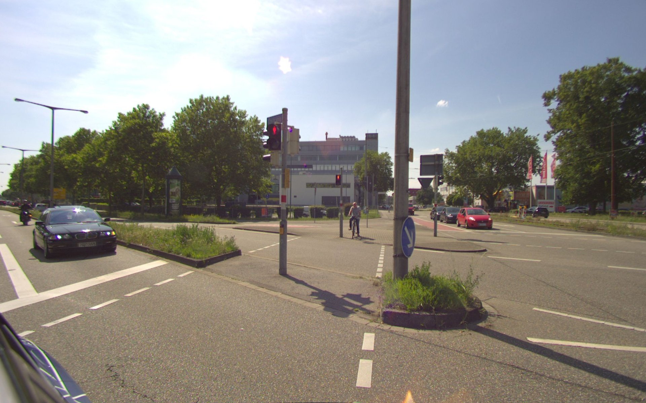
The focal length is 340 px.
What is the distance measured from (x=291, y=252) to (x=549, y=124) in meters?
59.5

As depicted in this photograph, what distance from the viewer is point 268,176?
149 feet

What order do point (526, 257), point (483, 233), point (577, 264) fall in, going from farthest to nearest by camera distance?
point (483, 233)
point (526, 257)
point (577, 264)

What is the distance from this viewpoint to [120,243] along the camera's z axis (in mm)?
11902

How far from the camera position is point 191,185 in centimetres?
4831

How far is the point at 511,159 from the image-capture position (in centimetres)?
7968

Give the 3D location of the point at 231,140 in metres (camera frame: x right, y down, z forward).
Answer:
(-10.45, -7.02, 40.56)

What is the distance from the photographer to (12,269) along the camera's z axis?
7886 mm

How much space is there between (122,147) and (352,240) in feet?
103

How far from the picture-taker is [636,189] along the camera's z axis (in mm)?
47861

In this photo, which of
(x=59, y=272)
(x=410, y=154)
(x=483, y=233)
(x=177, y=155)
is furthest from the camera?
(x=177, y=155)

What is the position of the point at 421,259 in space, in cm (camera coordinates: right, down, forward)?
(309, 171, 1005)

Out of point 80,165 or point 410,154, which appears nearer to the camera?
point 410,154

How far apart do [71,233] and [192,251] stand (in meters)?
3.88

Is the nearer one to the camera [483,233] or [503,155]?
[483,233]

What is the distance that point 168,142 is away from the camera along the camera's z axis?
37.2 metres

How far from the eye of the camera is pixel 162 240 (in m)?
10.6

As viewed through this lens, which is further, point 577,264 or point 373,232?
point 373,232

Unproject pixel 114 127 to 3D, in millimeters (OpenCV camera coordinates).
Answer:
(-22685, -7895, 37487)

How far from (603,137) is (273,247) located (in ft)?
200

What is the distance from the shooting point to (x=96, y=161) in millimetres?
47540

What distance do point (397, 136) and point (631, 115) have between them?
196 feet

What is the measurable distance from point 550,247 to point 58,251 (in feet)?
54.8
